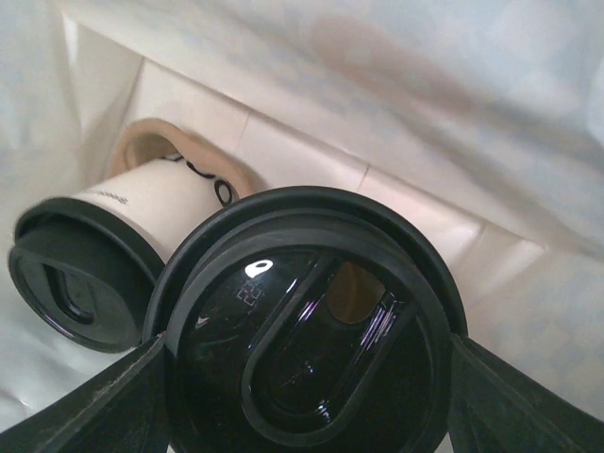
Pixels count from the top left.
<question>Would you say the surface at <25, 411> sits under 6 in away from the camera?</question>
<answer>No.</answer>
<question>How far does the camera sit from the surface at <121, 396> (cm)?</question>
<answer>That's 7.1 cm.</answer>
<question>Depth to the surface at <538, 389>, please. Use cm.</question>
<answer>The camera is 6.6 cm from the surface at <538, 389>.</answer>
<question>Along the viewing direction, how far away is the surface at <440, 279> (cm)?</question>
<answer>It's 10.2 cm away.</answer>
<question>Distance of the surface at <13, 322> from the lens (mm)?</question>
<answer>It's about 250 mm away.</answer>
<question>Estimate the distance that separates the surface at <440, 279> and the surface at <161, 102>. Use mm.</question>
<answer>Close to 237 mm.</answer>
